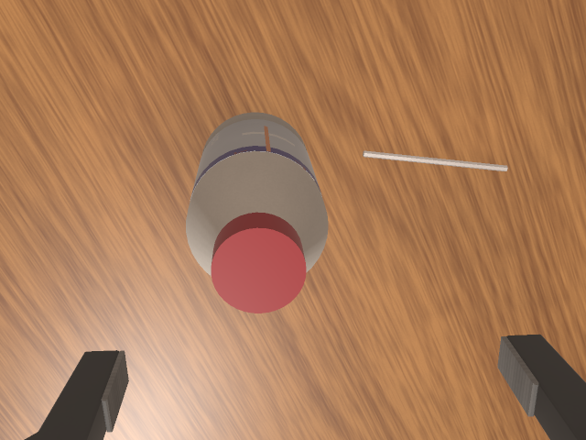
Question: Guess how far the surface at (x=496, y=144) is from the lens.
A. 0.299 meters B. 0.483 meters C. 0.186 meters D. 0.115 meters
Answer: A. 0.299 meters

Question: Guess how far the surface at (x=263, y=152) is from the lens.
A. 0.221 meters B. 0.635 meters C. 0.131 meters D. 0.375 meters
Answer: A. 0.221 meters

Question: Guess how far the bottle at (x=256, y=213) is from the lens.
A. 0.195 meters B. 0.112 meters C. 0.340 meters D. 0.591 meters
Answer: A. 0.195 meters

Question: Guess how far the surface at (x=193, y=391) is from the lens.
A. 0.703 meters B. 0.343 meters
Answer: B. 0.343 meters

Question: Guess how far the surface at (x=585, y=258) is from the lens.
A. 0.181 meters B. 0.327 meters
Answer: B. 0.327 meters

